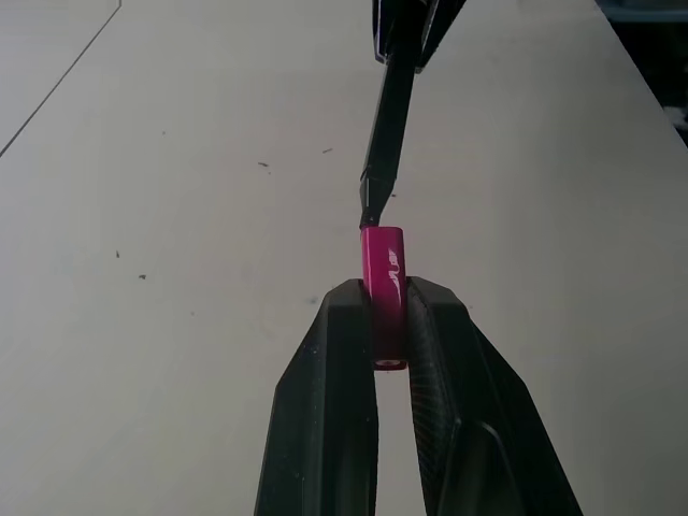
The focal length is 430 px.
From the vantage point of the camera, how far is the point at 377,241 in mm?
101

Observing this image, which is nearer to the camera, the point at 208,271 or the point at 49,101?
the point at 208,271

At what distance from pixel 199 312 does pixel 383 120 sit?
4.09 inches

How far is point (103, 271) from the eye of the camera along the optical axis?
7.17 inches

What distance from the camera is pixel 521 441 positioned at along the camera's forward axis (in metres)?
0.059

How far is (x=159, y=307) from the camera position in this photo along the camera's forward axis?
171mm

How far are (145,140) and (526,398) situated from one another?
0.232m

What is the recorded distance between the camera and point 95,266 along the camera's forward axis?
18.4 cm

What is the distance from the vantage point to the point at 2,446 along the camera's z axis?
0.465ft

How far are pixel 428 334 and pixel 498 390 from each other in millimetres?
15

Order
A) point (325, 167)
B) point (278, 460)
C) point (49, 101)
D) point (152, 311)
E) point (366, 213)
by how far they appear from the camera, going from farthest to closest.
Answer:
1. point (49, 101)
2. point (325, 167)
3. point (152, 311)
4. point (366, 213)
5. point (278, 460)

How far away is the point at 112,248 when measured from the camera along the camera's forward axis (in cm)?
18.9

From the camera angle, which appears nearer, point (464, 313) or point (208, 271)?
point (464, 313)

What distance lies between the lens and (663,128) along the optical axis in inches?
8.85

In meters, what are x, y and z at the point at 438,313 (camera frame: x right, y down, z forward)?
(0.017, 0.010, 0.076)

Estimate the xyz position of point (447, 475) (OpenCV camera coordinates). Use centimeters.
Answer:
(1.6, 3.2, 6.3)

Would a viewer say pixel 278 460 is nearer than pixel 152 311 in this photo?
Yes

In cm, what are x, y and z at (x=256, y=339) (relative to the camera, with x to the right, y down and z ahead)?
(-3.3, 3.0, 16.1)

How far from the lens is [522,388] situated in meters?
0.066

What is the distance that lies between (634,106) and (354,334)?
250 mm

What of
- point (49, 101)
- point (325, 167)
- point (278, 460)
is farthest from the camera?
point (49, 101)

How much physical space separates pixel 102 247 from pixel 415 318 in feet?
0.533

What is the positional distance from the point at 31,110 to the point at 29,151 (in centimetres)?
4.2
